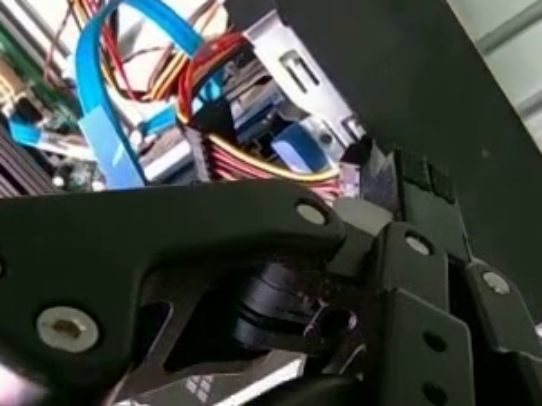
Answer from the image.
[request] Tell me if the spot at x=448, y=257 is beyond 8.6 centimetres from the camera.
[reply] yes
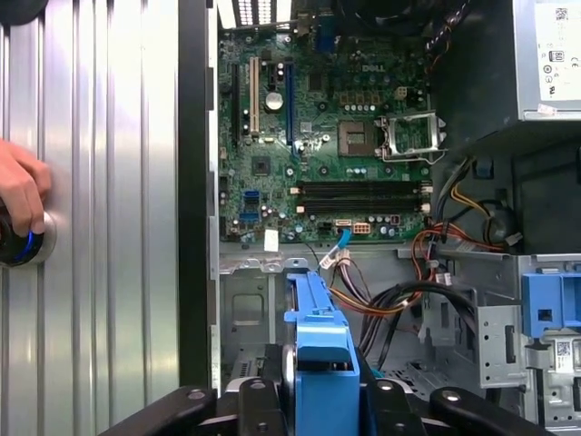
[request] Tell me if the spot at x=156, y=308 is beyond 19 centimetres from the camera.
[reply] yes
